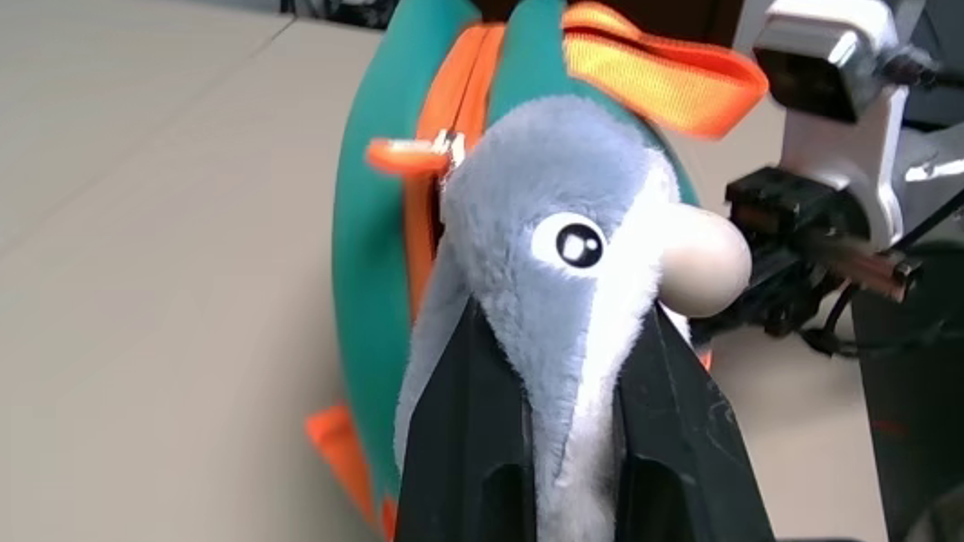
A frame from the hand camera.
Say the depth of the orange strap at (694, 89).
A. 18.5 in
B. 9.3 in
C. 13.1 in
B.
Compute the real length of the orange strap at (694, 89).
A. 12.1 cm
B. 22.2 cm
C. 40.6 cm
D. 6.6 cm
D.
